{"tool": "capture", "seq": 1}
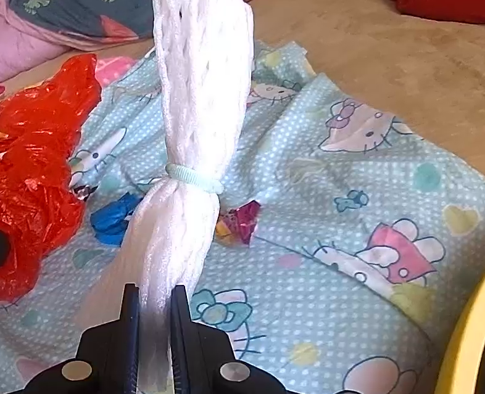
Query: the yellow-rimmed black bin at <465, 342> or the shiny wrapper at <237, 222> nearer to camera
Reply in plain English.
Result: It's the yellow-rimmed black bin.
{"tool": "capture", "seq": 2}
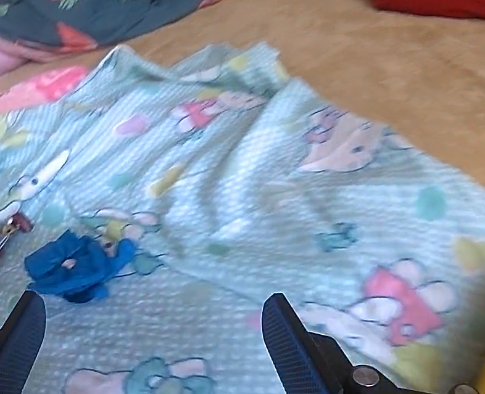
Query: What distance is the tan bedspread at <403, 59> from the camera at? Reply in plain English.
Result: 43.0 cm from the camera.
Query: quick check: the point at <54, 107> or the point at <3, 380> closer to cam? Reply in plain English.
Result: The point at <3, 380>.
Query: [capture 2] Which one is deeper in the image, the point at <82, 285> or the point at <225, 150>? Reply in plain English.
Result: It would be the point at <225, 150>.
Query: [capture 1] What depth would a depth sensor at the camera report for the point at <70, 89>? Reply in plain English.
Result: Estimated at 18.9 cm.
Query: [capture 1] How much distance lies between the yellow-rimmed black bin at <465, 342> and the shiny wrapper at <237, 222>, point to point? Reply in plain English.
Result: That's roughly 16.3 cm.
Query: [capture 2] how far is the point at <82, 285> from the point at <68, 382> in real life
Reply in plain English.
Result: It comes to 6.2 cm.
